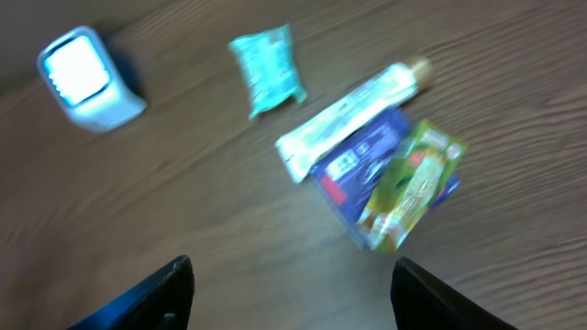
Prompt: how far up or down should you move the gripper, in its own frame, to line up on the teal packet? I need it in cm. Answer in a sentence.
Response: On the wrist cam picture, the teal packet is away from where the fingers aim, vertically, by 4.3 centimetres up.

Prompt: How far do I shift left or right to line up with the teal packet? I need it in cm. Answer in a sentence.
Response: For the fingers to line up with the teal packet, the hand should shift 4.4 centimetres left.

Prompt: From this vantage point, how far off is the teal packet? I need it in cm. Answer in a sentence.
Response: Relative to the camera, the teal packet sits at a depth of 42.7 centimetres.

